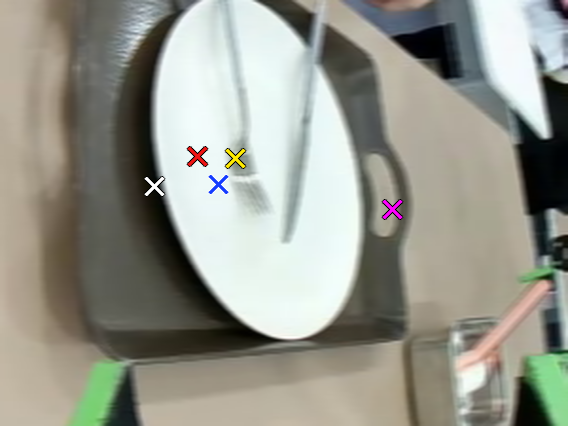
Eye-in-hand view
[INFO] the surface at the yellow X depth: 47.8 centimetres
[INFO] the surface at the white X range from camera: 42.3 centimetres
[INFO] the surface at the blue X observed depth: 45.8 centimetres
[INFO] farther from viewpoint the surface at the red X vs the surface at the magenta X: the surface at the magenta X
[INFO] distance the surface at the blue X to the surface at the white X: 5.1 centimetres
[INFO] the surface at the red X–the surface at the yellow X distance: 4.1 centimetres
